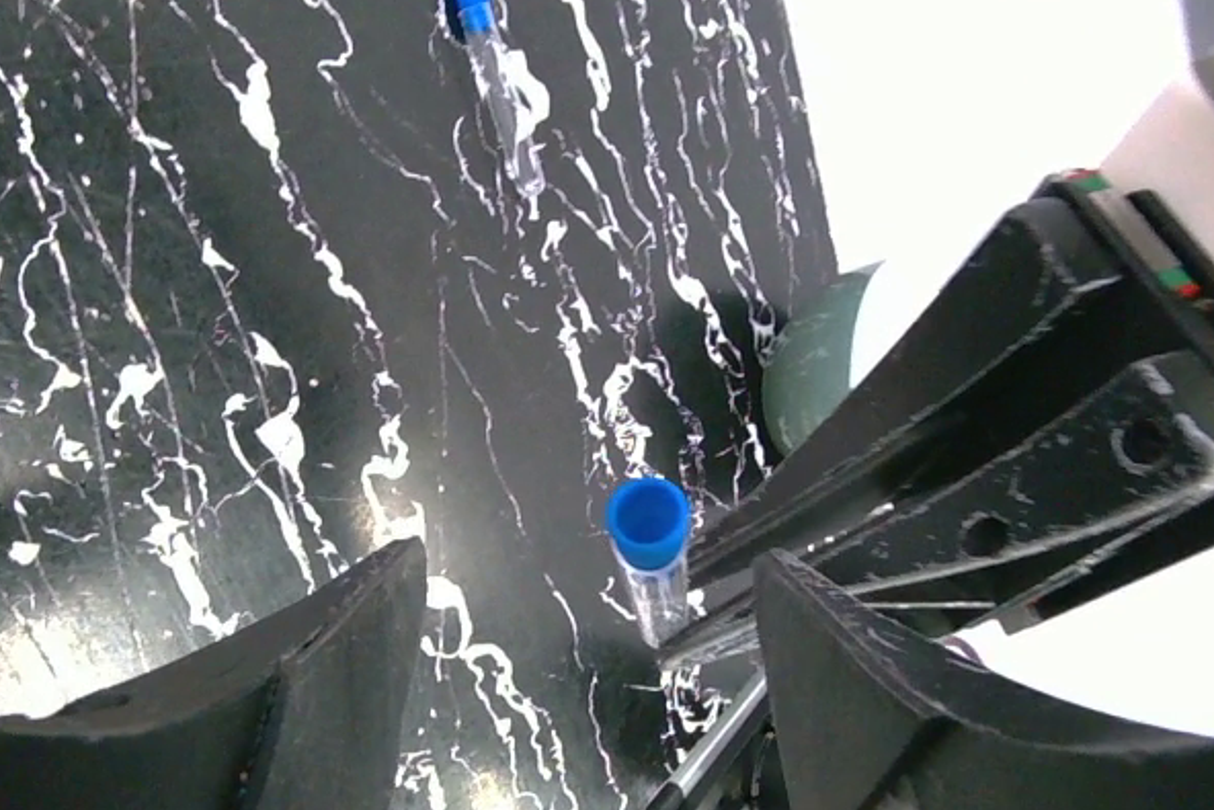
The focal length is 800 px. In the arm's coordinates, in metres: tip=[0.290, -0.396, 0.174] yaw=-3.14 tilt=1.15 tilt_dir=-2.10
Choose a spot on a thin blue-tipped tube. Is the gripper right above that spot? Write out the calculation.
Thin blue-tipped tube: at (649, 513)
Spot straight below the gripper: (593, 564)
Error right in the image ≈ -0.009 m (measured parallel to the ground, though from here the point appears right of the landing spot)
Error up in the image ≈ 0.010 m
Image right, in the arm's axes = (cos(yaw), sin(yaw)) = (cos(-3.14), sin(-3.14)) = (-1.000, -0.002)
Image up, in the arm's axes = (-sin(yaw), cos(yaw)) = (0.002, -1.000)
Move = error right * image right + error up * image up = -0.009 * (-1.000, -0.002) + 0.010 * (0.002, -1.000) = (0.009, -0.010) m
Goal = tip + move = (0.290, -0.396) + (0.009, -0.010) = (0.299, -0.406) m
Distance to move = sqrt(0.009^2 + (-0.010)^2) = 0.013 m
Lined up (within 0.02 m)? 0.013 < 0.02, so yes
